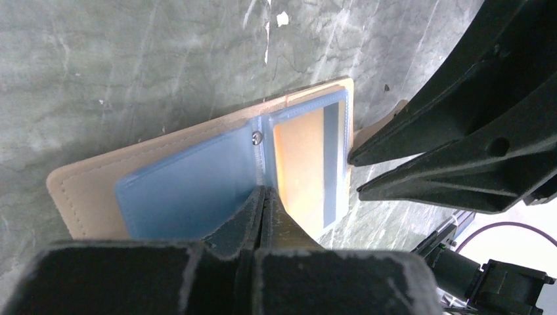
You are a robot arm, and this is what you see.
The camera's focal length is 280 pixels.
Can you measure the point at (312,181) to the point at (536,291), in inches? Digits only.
14.7
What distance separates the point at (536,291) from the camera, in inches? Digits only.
13.6
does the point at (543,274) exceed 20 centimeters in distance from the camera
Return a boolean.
True
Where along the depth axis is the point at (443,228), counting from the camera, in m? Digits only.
0.483
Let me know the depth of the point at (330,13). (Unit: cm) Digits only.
15.0
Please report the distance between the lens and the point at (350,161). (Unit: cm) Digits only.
19.2
